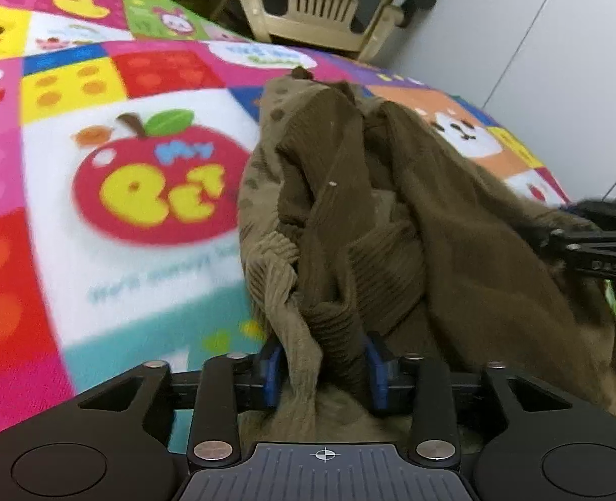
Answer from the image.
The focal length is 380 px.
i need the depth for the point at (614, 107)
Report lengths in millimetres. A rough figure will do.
500 millimeters
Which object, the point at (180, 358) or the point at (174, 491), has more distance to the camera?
the point at (180, 358)
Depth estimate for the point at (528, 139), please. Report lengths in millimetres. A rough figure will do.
701 millimeters
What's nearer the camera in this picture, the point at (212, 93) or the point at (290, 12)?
the point at (212, 93)
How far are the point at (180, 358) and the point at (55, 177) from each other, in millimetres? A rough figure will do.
146 millimeters
